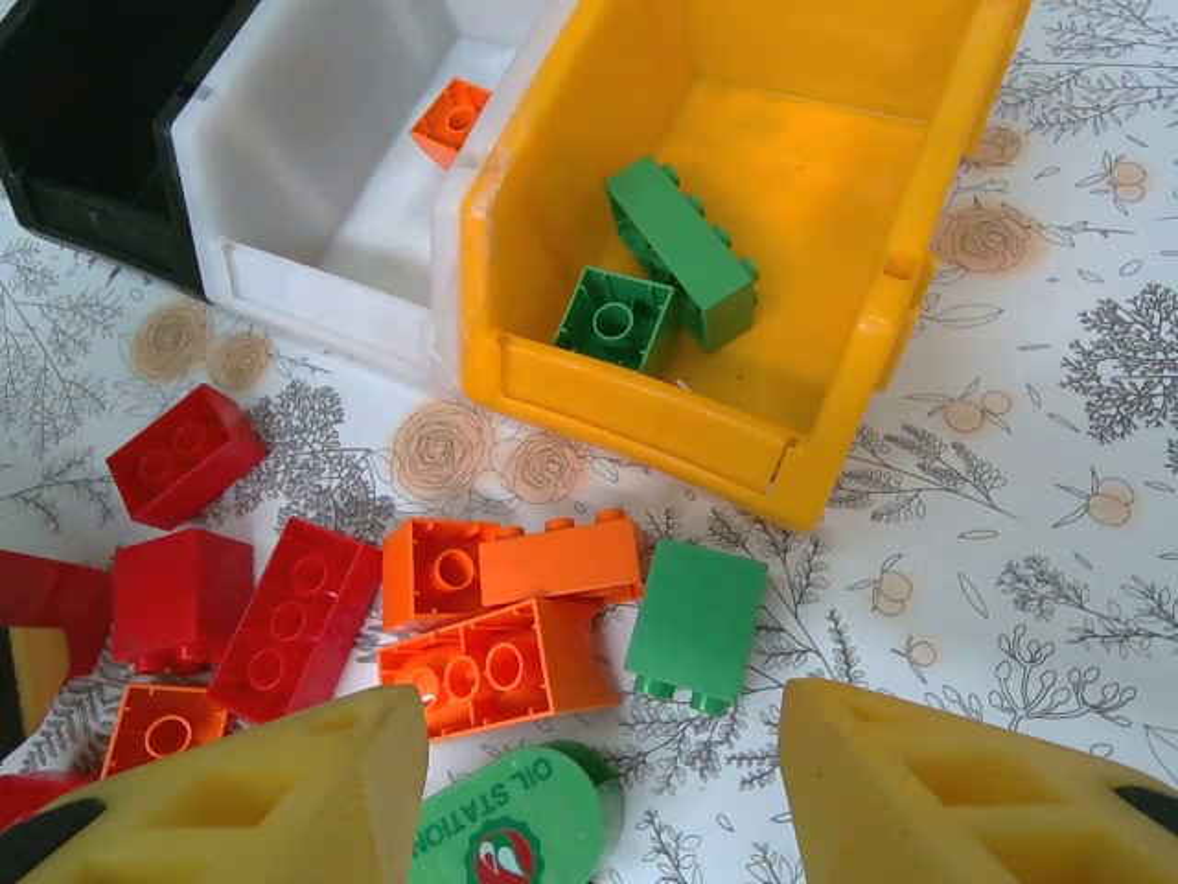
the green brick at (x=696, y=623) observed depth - 7.7 in.
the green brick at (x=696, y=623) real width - 1.2 in.
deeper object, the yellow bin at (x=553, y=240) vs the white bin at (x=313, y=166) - The white bin.
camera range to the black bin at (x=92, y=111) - 12.5 in.
